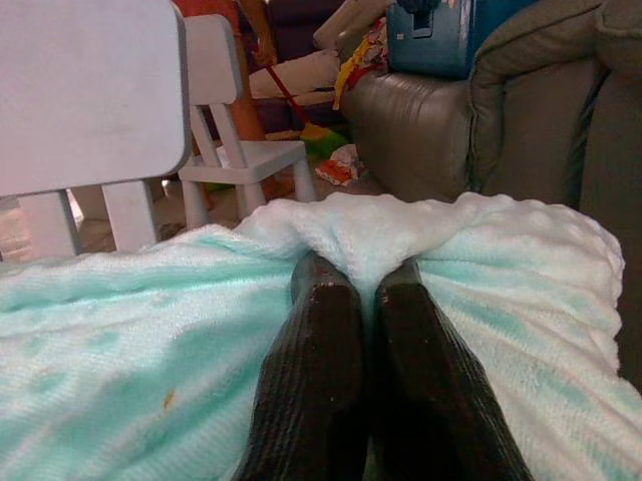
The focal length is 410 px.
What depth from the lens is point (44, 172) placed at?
0.430m

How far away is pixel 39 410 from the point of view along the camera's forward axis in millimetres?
90

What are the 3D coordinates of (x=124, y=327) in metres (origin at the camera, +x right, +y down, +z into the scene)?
(-0.051, 0.024, 0.104)

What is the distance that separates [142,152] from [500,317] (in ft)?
1.376

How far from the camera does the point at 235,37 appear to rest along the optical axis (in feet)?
3.065

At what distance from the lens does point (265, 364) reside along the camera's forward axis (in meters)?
0.064

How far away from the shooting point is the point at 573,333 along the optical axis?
0.349 feet

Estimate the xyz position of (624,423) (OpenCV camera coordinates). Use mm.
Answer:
(62, 39, 84)

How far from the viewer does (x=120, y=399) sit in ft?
0.297

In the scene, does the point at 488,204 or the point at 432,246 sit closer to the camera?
the point at 432,246

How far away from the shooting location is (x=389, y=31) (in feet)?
3.911

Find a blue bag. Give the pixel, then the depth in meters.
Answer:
[451,34], 0.836 meters

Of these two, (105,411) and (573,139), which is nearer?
(105,411)

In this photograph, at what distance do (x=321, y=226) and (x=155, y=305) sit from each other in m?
0.050

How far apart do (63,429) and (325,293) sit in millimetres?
66

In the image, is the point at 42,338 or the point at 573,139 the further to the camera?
the point at 573,139

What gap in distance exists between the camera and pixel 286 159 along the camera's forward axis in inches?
45.90

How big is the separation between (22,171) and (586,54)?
2.157ft
